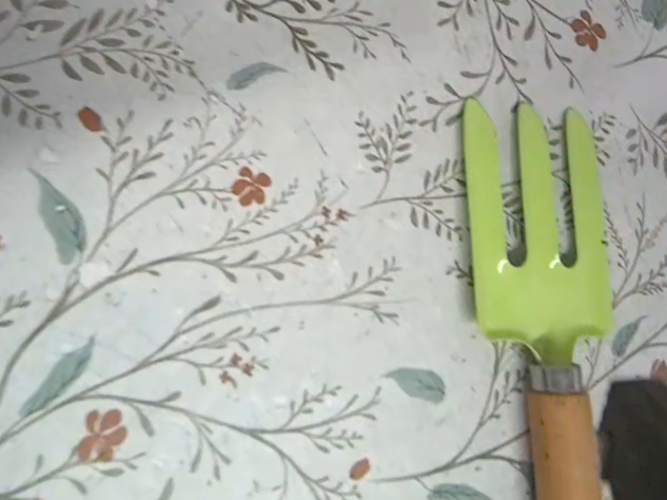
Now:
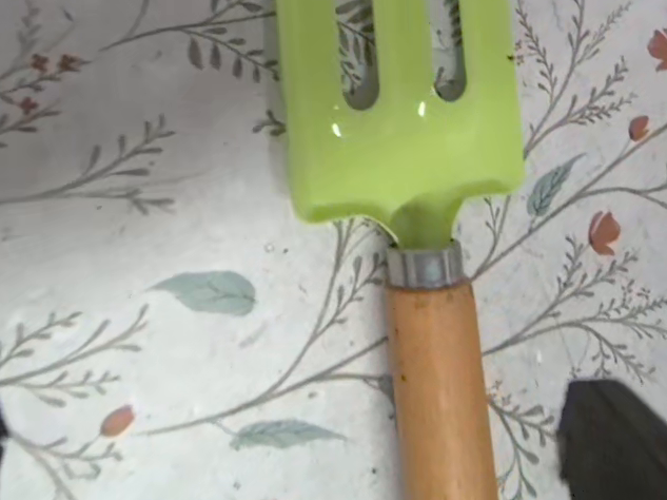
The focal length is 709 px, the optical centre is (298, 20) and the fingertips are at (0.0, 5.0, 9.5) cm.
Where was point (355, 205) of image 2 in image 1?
[511, 331]
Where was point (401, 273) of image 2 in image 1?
[542, 382]
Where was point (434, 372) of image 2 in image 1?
[568, 452]
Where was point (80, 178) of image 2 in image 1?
[345, 293]
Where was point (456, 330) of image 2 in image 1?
[581, 425]
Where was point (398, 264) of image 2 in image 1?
[539, 375]
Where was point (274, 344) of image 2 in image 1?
[456, 426]
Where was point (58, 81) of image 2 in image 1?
[336, 226]
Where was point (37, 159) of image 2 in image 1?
[321, 276]
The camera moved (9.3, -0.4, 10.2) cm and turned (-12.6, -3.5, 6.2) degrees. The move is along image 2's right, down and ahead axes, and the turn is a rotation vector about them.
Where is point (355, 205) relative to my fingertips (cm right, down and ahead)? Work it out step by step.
Match in image 1: (511, 331)
Lens distortion: small
Corrected for the turn = (511, 331) rotated by (12.6, 3.5, -6.2) degrees = (567, 138)
Shift in x = 567 - 355 = 212 px
Pixels from centre = 567 - 298 = 269 px
Depth = (focal length * move right - pixels from centre * move ahead) / shift = (709 * 9.3 - 269 * 10.2) / 212 = (6593.7 - 2743.8) / 212 = 3849.9 / 212 = 18.2 cm
Right of the camera ≈ 1.5 cm
Down from the camera ≈ 4.5 cm
Offset = (right, down, depth) - fingertips = (1.5, 4.5, 18.2) - (0.0, 5.0, 9.5) = (1.5, -0.5, 8.7) cm
Would the fingertips close on that exact spot? no
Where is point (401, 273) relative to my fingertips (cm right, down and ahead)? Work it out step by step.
Match in image 1: (542, 382)
Lens distortion: small
Corrected for the turn = (542, 382) rotated by (12.6, 3.5, -6.2) degrees = (598, 181)
Shift in x = 598 - 401 = 197 px
Pixels from centre = 598 - 298 = 300 px
Depth = (focal length * move right - pixels from centre * move ahead) / shift = (709 * 9.3 - 300 * 10.2) / 197 = (6593.7 - 3060) / 197 = 3533.7 / 197 = 17.9 cm
Right of the camera ≈ 2.6 cm
Down from the camera ≈ 6.0 cm
Offset = (right, down, depth) - fingertips = (2.6, 6.0, 17.9) - (0.0, 5.0, 9.5) = (2.6, 1.0, 8.4) cm
Would the fingertips close on that exact spot? no
